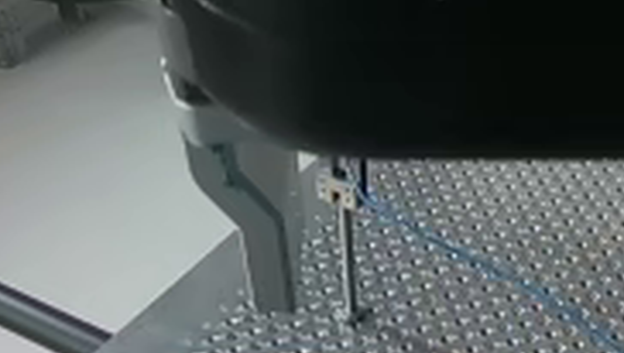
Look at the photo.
In this image, the depth of pixel column 365, row 320 is roughly 2.4 feet.
In this image, the depth of the clip post @ column 348, row 251 is roughly 2.3 feet.
In this image, the depth of pixel column 180, row 245 is roughly 6.3 feet.
In this image, the depth of pixel column 142, row 39 is roughly 8.3 feet.
In this image, the depth of pixel column 145, row 118 is roughly 7.4 feet.
In this image, the depth of pixel column 84, row 80 is roughly 7.9 feet.
